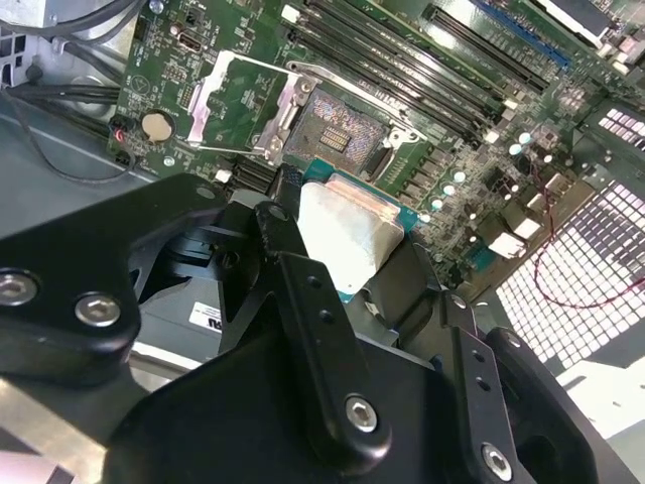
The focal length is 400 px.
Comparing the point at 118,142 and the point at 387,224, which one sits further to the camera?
the point at 118,142

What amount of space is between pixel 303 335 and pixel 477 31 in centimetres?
24.3

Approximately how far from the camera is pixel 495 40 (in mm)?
244

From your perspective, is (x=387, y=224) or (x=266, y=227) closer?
(x=266, y=227)

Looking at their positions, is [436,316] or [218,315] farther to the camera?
[218,315]

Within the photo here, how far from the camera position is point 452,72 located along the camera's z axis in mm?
253

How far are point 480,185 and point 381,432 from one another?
273mm

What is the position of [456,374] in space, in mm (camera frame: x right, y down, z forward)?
(29, 29, 85)

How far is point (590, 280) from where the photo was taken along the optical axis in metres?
0.242

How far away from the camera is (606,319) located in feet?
0.733

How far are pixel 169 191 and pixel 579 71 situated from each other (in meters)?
0.252

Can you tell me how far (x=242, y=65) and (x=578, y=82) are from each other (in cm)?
21.8

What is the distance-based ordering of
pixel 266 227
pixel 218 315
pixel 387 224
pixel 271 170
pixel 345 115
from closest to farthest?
pixel 266 227 → pixel 387 224 → pixel 218 315 → pixel 345 115 → pixel 271 170

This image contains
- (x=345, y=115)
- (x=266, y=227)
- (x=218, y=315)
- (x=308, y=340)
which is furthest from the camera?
(x=345, y=115)

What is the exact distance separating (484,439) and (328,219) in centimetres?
8.7

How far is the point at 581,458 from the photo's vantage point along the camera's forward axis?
8.4 centimetres

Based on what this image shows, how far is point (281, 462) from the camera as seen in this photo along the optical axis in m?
0.057

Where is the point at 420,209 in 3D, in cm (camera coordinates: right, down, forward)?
(7.8, -2.4, 31.3)

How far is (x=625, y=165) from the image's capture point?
248 mm

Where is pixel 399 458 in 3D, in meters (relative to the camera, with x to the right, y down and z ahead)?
(0.013, 0.036, 0.066)

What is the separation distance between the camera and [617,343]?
0.210 m

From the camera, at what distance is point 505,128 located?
257 mm

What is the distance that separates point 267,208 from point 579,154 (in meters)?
0.265
